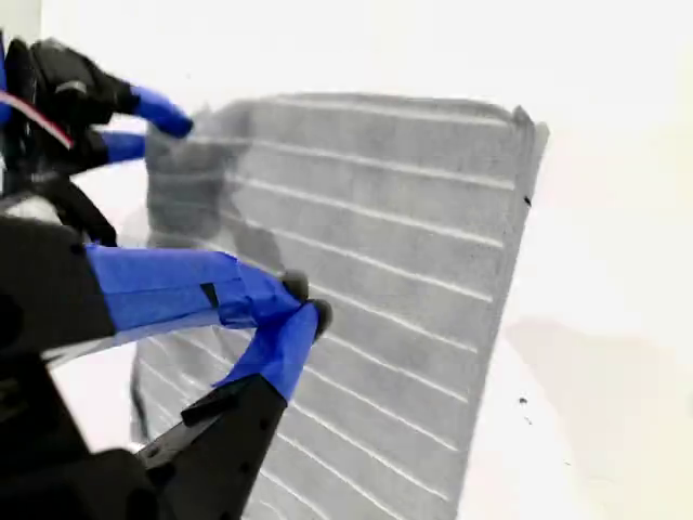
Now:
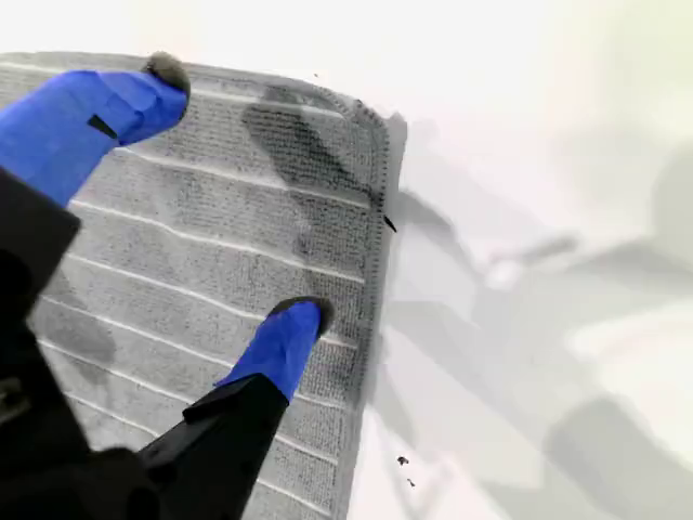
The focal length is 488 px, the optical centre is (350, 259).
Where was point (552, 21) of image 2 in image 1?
[676, 62]
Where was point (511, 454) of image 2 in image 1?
[625, 414]
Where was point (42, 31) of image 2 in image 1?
[294, 77]
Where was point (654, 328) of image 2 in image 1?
out of view
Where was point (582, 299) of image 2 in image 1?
out of view
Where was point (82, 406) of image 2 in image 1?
hidden
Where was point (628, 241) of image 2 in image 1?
out of view
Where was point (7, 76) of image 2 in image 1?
[261, 106]
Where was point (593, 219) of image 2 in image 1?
out of view
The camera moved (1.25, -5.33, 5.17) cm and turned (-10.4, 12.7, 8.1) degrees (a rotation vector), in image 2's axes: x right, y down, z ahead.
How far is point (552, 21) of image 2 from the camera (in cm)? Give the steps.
In image 1: (676, 62)
Lens distortion: small
Corrected for the turn = (676, 62) rotated by (10.4, -12.7, -8.1) degrees = (526, -58)
Disparity in y = -58 - 21 = -79 px
Pixels from centre = -58 - 259 = -317 px
Depth = (focal length × move down - pixels from centre × move ahead) / disparity = (488 × (-5.33) - (-317) × 5.17) / (-79) = (-2601.04 - (-1638.89)) / (-79) = -962.15 / (-79) = 12.2 cm
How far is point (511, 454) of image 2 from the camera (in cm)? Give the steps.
In image 1: (625, 414)
Lens distortion: small
Corrected for the turn = (625, 414) rotated by (10.4, -12.7, -8.1) degrees = (501, 283)
Disparity in y = 283 - 454 = -171 px
Pixels from centre = 283 - 259 = 24 px
Depth = (focal length × move down - pixels from centre × move ahead) / disparity = (488 × (-5.33) - 24 × 5.17) / (-171) = (-2601.04 - 124.08) / (-171) = -2725.12 / (-171) = 15.9 cm
